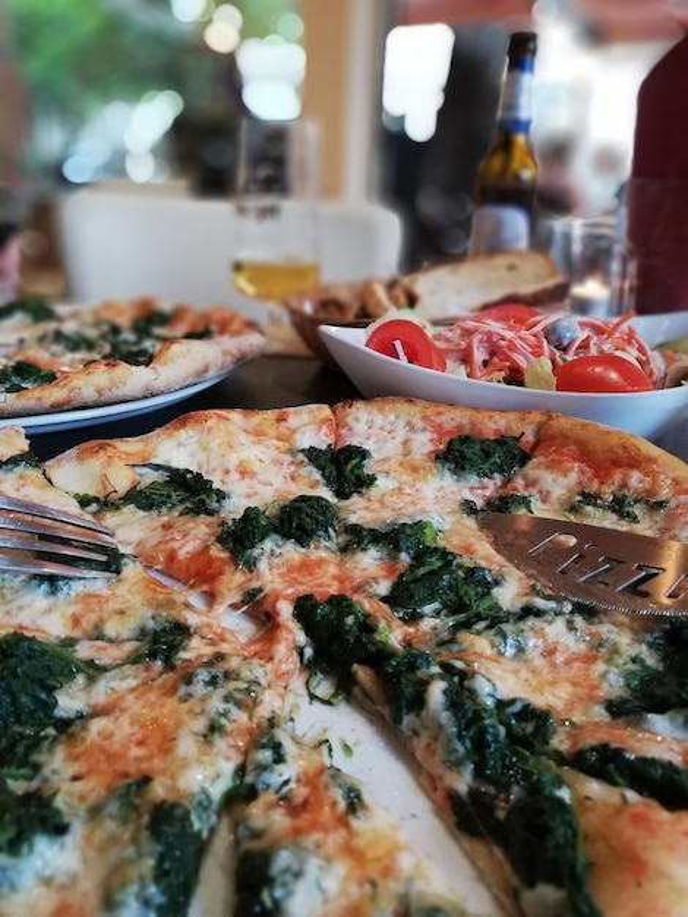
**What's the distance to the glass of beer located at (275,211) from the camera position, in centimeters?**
110.8 centimeters.

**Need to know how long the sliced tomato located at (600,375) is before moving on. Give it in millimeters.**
54 millimeters.

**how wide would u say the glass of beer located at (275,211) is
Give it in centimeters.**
7.1 centimeters.

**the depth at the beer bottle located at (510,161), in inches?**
40.0 inches.

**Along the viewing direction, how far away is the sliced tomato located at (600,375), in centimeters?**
72.1 centimeters.

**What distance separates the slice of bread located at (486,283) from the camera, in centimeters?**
96.7 centimeters.

